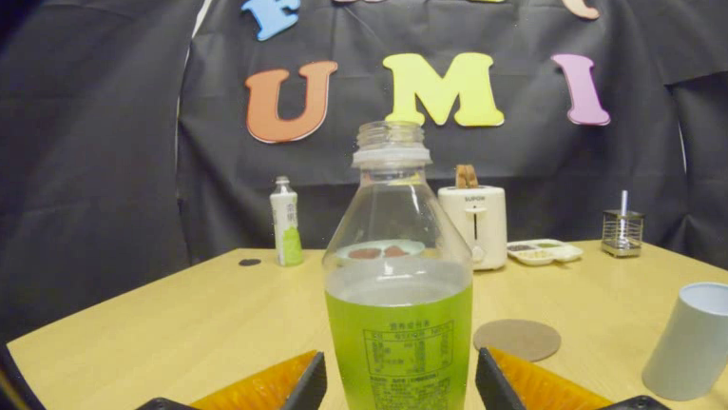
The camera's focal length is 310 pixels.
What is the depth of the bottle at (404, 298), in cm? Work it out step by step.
Physical span ≈ 6.0 cm
Opposite edges: (326, 298), (471, 298)
Apparent span = 471 - 326 = 145 px
Distance = focal length × physical span / apparent span = 310 × 6.0 / 145 = 12.8 cm
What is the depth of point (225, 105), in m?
0.801
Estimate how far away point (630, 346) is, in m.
0.219
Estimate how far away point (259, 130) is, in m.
0.825
